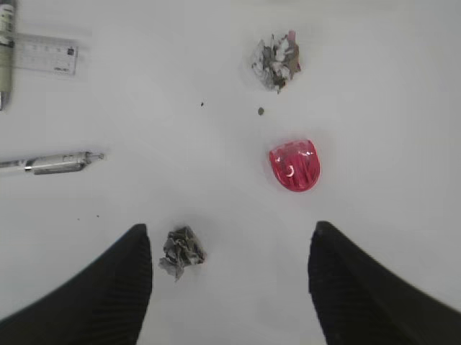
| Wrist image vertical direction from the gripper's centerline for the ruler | up |
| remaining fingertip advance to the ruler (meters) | 0.214 |
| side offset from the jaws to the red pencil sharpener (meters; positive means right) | 0.056 |
